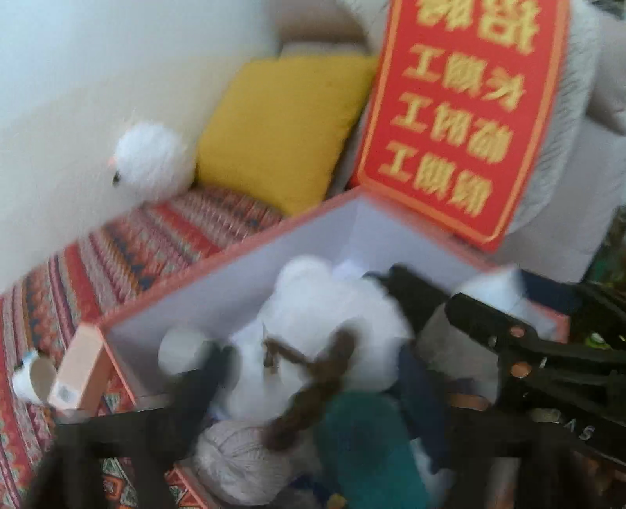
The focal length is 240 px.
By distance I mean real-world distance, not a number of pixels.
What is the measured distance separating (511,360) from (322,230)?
0.958ft

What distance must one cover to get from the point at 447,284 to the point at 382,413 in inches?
8.22

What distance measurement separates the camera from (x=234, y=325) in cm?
29.7

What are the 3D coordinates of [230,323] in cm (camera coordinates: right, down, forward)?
(-10.4, 7.9, 29.0)

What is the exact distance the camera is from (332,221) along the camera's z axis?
349mm

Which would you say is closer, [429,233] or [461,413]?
[461,413]

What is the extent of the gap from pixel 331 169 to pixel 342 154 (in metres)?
0.046

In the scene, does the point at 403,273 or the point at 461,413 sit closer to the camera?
the point at 461,413

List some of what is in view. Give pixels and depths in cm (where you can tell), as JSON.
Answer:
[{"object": "white plush", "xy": [321, 337], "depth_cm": 23.6}, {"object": "patterned bed cover", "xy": [129, 251]}]

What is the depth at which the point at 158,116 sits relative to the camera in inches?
17.68

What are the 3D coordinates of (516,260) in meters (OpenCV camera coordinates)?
(0.451, -0.003, 0.396)

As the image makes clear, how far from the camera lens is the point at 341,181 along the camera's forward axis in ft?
1.808

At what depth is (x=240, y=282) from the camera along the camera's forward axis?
27.3 centimetres

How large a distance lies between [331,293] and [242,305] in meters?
0.113

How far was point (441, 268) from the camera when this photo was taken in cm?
30.4

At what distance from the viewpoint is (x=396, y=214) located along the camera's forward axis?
33.3 cm

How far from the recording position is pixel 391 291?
0.317 m
